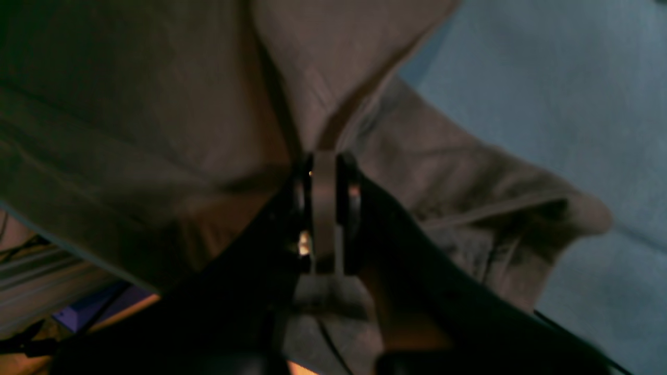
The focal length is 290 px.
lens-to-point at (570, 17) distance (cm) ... 15.4
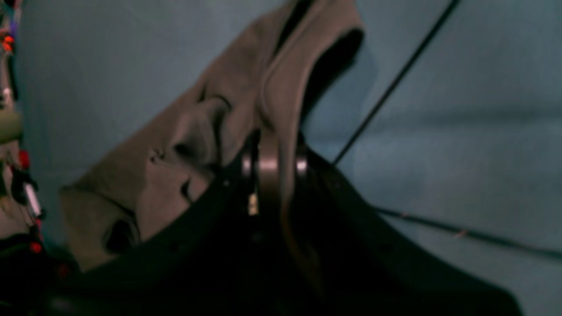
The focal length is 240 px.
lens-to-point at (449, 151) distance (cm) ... 10.2
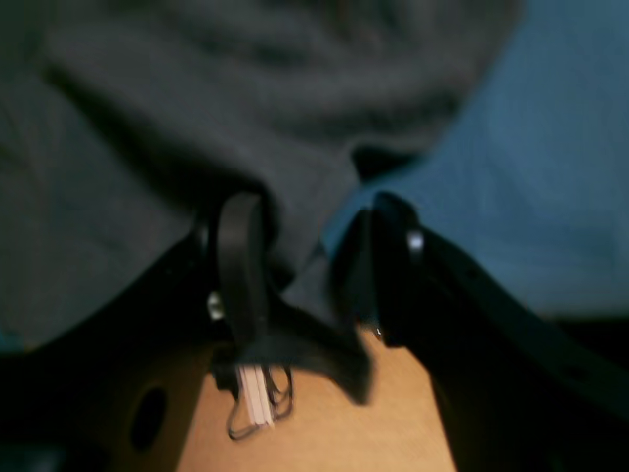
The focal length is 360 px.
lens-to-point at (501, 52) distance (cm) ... 10.1
